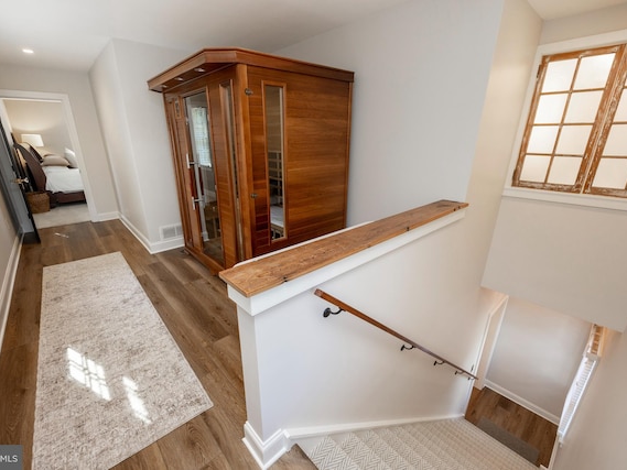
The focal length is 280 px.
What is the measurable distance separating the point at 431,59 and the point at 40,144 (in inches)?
367

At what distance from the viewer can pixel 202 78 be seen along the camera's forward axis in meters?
2.37

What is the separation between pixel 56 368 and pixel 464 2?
379 centimetres

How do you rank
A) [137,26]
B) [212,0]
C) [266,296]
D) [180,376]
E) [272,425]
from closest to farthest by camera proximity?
[266,296] → [272,425] → [180,376] → [212,0] → [137,26]

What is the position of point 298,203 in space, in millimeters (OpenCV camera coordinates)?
(-153, -297, 2589)

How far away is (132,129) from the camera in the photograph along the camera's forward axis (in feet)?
10.4

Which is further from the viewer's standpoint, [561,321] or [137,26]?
[561,321]

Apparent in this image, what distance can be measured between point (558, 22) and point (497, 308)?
3183 millimetres

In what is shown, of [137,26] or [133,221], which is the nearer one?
[137,26]

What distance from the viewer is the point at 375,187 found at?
2.81 meters

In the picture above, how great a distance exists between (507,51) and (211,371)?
3.08m

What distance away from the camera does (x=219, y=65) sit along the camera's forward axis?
208 cm

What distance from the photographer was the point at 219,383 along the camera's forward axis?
1.77 metres

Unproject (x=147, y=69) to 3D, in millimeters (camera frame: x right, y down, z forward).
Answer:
(-1947, -1924, 3132)

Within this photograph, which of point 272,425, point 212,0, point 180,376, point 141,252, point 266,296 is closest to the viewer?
point 266,296

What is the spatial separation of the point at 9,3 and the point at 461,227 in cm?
404

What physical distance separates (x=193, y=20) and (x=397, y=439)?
12.7ft

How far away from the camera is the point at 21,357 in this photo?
6.24 feet

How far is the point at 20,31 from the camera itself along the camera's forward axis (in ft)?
8.45

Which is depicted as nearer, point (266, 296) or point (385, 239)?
point (266, 296)

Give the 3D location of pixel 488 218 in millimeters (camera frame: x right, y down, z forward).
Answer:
(1664, -156, 2755)

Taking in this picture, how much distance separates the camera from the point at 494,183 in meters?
2.61

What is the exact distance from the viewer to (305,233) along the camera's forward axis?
9.09 feet
